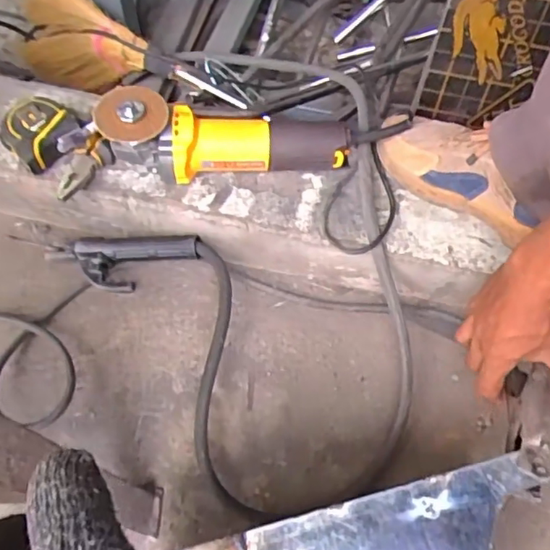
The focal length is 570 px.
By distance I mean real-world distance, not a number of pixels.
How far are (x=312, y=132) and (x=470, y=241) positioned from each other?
0.217 meters

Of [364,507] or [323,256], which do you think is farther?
[323,256]

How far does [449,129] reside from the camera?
65.7 centimetres

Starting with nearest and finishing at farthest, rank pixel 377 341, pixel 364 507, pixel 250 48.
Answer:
pixel 364 507
pixel 377 341
pixel 250 48

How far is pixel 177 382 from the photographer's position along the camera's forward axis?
2.165 ft

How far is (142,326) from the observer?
2.269ft

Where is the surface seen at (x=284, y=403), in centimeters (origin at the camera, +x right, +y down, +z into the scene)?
(1.1, 14.8, 65.3)

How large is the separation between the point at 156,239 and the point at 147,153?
120mm

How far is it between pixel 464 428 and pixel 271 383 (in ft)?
0.742

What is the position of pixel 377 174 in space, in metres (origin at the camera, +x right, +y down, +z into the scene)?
(0.122, -0.120, 0.678)

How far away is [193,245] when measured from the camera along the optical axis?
670mm

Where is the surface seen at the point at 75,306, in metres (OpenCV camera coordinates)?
(-0.246, 0.039, 0.700)

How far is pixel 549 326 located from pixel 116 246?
18.86 inches

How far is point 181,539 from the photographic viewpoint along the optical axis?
580 mm

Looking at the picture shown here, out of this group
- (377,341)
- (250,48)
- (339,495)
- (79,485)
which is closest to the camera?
(79,485)

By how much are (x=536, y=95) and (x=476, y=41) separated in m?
0.201

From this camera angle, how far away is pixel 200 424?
0.571 metres

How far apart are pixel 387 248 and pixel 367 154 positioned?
116 mm

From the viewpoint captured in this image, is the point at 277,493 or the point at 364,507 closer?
the point at 364,507

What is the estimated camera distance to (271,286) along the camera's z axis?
705 mm

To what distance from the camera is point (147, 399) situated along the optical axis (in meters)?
0.651

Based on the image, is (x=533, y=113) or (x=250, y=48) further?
(x=250, y=48)

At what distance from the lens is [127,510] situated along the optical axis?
0.543 meters
